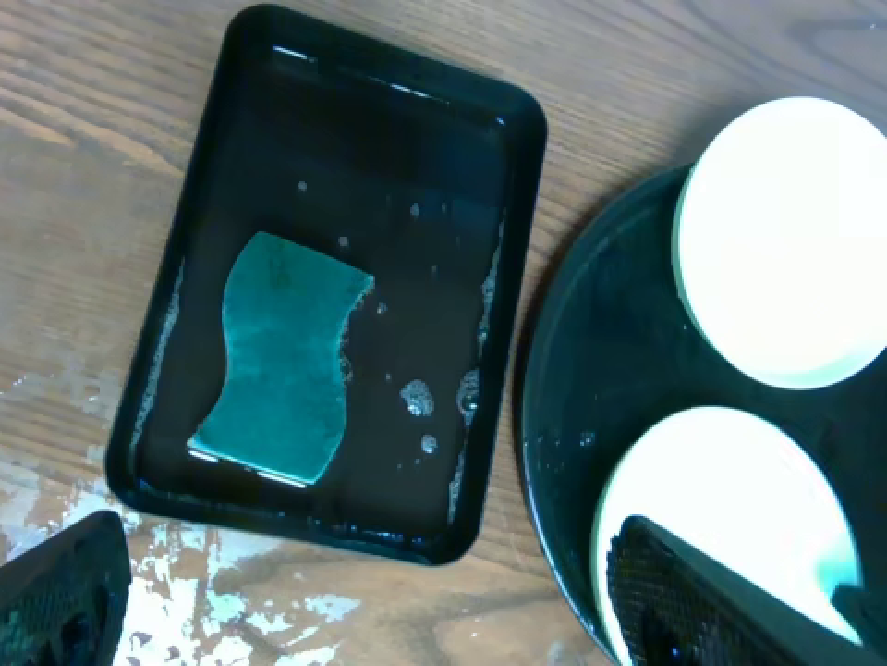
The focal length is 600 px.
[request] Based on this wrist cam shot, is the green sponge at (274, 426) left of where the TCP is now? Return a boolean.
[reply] true
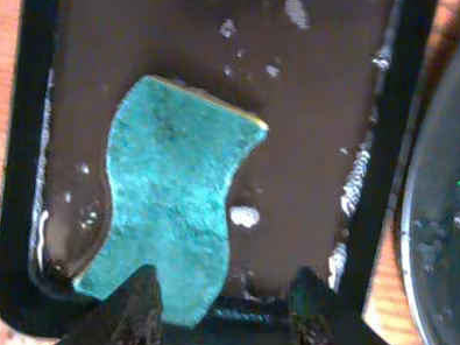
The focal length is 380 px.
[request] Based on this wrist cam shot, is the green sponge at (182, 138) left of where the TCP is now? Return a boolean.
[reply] true
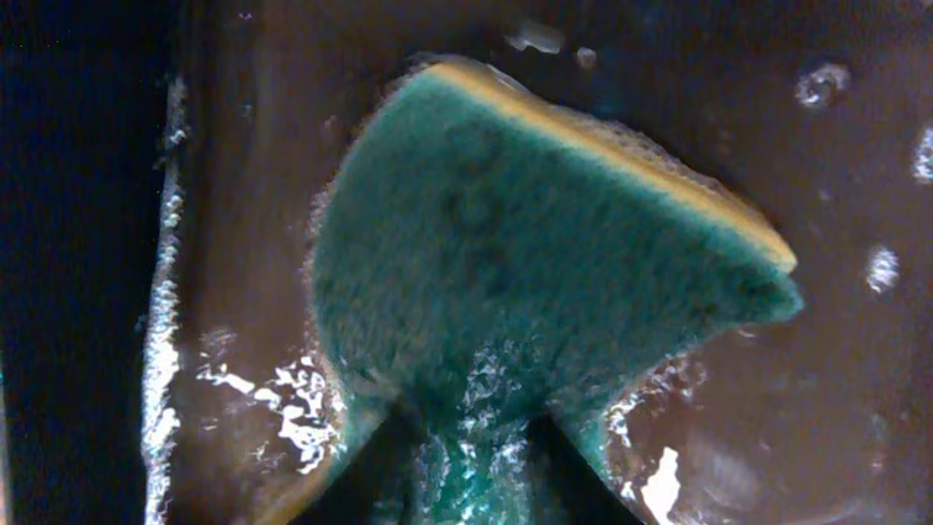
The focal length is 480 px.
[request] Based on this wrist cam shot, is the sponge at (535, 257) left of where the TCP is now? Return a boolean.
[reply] false
